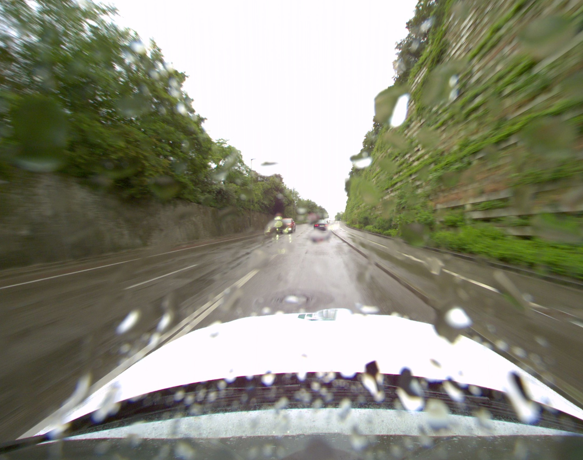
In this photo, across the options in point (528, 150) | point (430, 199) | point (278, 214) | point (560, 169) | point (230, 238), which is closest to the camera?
point (560, 169)

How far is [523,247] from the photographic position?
6189mm

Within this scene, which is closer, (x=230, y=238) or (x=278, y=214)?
(x=230, y=238)

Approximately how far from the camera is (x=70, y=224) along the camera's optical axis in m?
10.2

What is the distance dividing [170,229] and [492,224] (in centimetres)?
1555

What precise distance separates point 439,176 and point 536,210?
5.65 metres

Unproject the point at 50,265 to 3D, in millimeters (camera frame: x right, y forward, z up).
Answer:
(-7649, 9128, -1082)

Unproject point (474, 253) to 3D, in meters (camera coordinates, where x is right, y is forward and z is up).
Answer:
(5.87, 7.77, -0.75)

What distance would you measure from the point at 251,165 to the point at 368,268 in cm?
2358

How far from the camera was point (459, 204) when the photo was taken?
1029 cm

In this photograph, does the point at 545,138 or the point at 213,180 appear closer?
the point at 545,138

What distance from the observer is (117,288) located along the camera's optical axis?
20.6 feet

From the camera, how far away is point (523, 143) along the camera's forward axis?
7271 millimetres

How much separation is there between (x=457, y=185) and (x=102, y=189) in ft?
49.7

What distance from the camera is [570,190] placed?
222 inches

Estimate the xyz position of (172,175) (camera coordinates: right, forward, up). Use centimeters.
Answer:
(-672, 1533, 315)

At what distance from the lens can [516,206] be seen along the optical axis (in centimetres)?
708

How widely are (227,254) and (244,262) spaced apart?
9.97 feet

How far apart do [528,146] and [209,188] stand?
67.3ft

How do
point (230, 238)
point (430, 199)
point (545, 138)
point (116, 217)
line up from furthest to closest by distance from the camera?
point (230, 238), point (430, 199), point (116, 217), point (545, 138)

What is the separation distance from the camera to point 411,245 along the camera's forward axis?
11771 mm

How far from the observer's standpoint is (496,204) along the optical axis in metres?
8.01
